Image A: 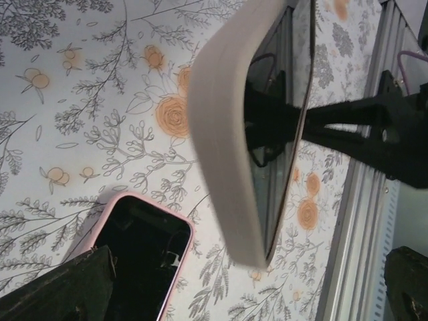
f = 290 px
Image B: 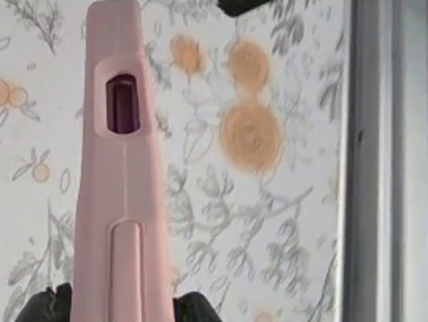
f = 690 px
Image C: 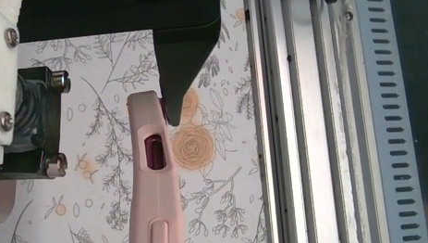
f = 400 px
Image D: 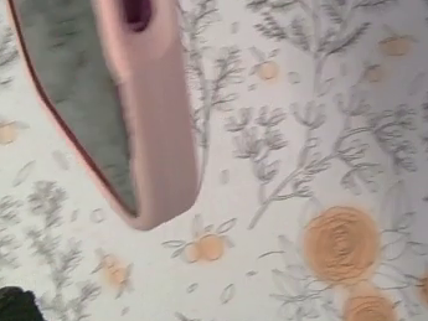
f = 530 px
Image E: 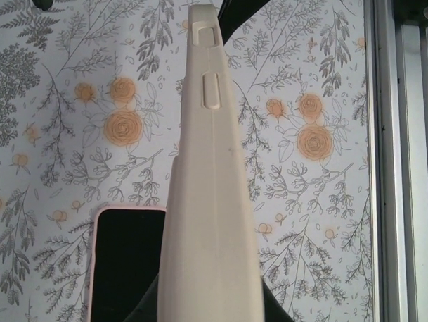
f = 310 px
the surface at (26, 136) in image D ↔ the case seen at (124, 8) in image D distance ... 22.1 centimeters
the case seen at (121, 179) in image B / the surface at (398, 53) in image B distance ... 38.0 centimeters
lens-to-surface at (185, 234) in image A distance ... 24.6 centimeters
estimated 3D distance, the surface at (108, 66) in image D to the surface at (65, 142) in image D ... 20.6 centimeters
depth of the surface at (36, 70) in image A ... 21.2 centimeters
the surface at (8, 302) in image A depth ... 6.5 centimeters
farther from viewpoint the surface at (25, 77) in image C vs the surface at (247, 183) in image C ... The surface at (247, 183) in image C
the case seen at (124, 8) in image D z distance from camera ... 7.0 centimeters
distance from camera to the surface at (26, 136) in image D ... 27.6 centimeters
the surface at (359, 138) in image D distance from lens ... 26.6 centimeters
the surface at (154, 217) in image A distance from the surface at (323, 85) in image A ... 31.3 centimeters
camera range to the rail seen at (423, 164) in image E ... 33.7 centimeters
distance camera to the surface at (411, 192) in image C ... 39.7 centimeters
